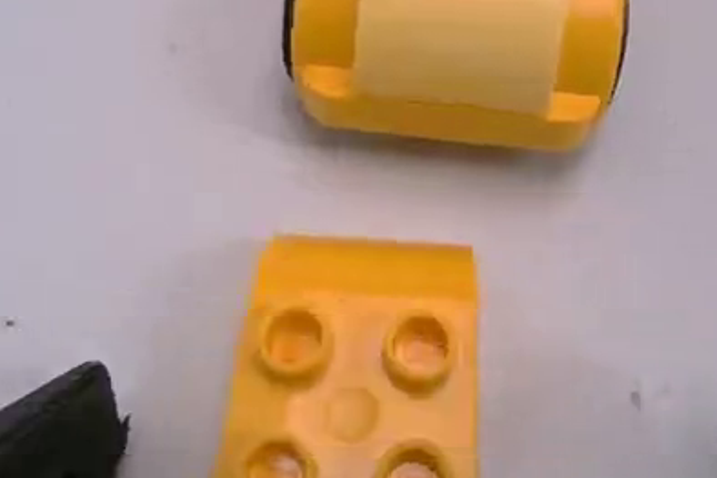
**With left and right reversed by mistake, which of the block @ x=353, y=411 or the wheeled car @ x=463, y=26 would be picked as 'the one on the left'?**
The wheeled car.

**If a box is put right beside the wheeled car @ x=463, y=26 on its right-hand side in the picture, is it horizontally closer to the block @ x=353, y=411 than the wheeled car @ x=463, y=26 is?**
No.

